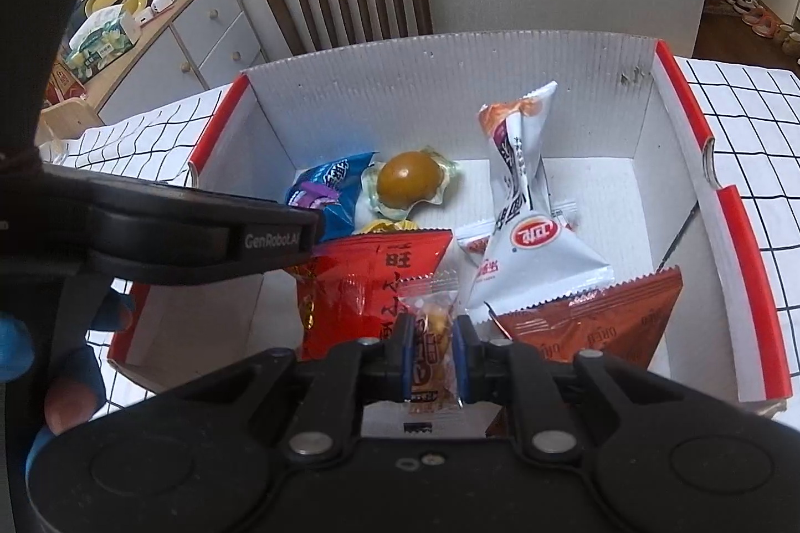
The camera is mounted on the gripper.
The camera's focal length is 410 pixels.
Since the brown egg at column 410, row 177 won't move, the orange-brown packet at column 623, row 319 must go to the left in the image to meet it.
Toward the white packet at column 537, row 261, the brown egg must move in the image in this vertical direction: down.
The way the orange-brown packet at column 623, row 319 must go, vertically in the frame, to land at the brown egg is up.
For the white packet at column 537, row 261 to get to the red packet at column 349, row 284, it must be dragged across the image to the left.
For the blue packet at column 331, row 186 to get to the red-and-white cardboard box at column 629, row 141, it must be dragged across the image to the right.
the depth move for the brown egg to reach the white packet at column 537, row 261, relative to the camera, is closer
the depth move for the white packet at column 537, row 261 to reach the blue packet at column 331, row 186, relative to the camera, is farther
The vertical direction in the picture that takes the red packet at column 349, row 284 to the blue packet at column 331, row 186 is up.
